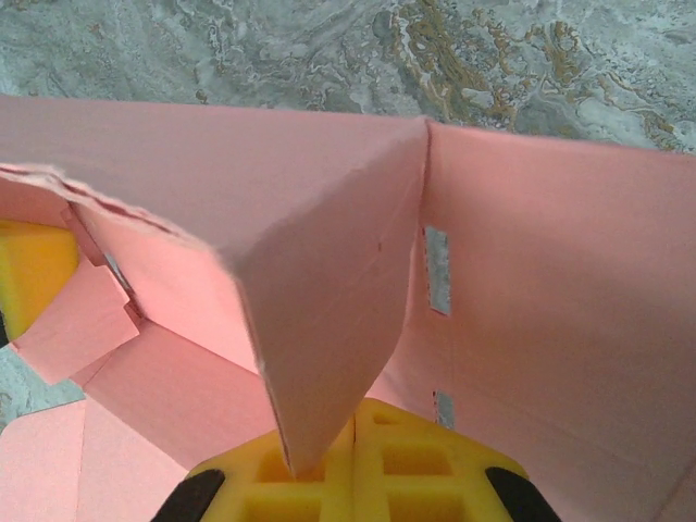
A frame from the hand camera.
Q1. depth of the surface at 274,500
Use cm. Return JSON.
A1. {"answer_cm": 5.9}

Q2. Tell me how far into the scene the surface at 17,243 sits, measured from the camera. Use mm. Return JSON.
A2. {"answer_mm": 129}

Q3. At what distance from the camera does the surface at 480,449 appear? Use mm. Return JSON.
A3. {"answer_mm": 69}

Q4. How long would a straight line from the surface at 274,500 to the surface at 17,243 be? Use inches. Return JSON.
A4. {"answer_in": 4.8}

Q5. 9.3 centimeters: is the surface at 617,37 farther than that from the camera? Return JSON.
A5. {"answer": true}

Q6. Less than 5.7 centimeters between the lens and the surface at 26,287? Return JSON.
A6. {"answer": false}

